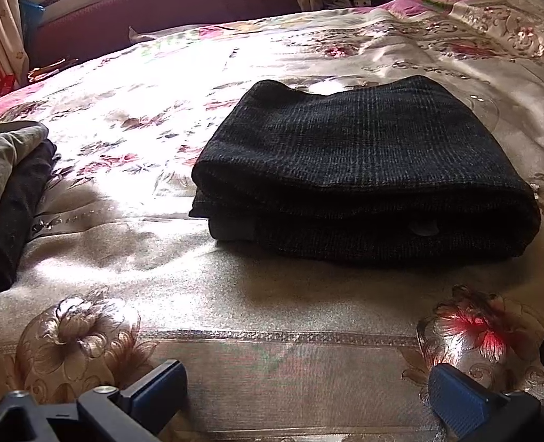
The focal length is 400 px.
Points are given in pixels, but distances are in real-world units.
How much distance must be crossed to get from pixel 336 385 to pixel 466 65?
2.171ft

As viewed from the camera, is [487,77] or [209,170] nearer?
[209,170]

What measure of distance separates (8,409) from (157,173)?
31.6 centimetres

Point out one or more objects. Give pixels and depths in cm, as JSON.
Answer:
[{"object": "shiny beige floral bedspread", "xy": [250, 308], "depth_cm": 19.6}]

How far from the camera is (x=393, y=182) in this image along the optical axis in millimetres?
220

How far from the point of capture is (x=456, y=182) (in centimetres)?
20.9

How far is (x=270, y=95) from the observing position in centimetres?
35.7

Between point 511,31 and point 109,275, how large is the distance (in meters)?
0.913

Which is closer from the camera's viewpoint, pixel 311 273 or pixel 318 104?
pixel 311 273

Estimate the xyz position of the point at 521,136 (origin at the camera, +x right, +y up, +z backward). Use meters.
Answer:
(0.248, 0.095, -0.342)

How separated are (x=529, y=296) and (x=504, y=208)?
5.5cm

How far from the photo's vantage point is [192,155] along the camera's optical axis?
396mm

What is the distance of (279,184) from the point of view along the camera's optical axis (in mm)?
235

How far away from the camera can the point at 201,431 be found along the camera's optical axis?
5.65 inches

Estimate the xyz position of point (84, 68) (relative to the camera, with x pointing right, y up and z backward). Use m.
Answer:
(-0.639, 0.532, -1.179)

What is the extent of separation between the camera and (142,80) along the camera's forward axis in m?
0.755

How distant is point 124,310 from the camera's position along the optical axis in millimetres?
194

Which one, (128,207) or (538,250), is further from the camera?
(128,207)
